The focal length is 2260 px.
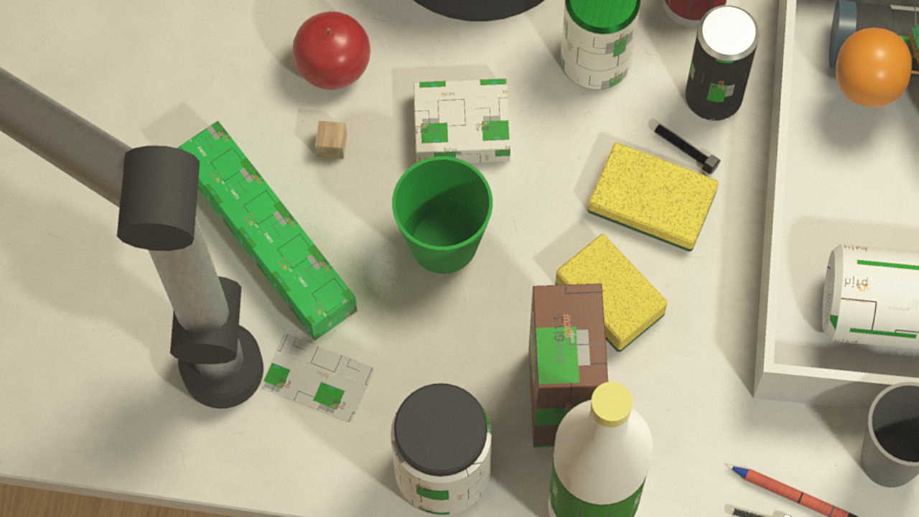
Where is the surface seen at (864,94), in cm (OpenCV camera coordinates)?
(35.3, -14.3, 197.2)

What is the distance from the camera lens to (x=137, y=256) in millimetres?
2017

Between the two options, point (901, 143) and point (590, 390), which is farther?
point (901, 143)

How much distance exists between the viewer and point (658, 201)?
200.6cm

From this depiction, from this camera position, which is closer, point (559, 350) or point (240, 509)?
point (559, 350)

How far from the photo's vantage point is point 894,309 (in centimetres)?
190.9

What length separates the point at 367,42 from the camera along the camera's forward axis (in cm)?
203.9

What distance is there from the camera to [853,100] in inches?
78.29

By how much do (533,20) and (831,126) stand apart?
291 millimetres

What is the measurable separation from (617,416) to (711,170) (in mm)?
443

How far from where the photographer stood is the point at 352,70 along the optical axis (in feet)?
6.661

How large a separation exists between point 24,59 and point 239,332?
35.3 cm

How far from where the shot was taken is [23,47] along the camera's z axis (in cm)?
209.1

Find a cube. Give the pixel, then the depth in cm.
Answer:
[331,139], 202.9 cm

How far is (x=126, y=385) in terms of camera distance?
6.475 feet

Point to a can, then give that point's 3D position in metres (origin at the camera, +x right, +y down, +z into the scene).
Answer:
(721, 62), at (0.226, -0.168, 1.943)

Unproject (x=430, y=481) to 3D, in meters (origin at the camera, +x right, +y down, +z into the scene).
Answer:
(-0.024, 0.180, 1.827)

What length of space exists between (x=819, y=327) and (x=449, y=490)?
0.375m
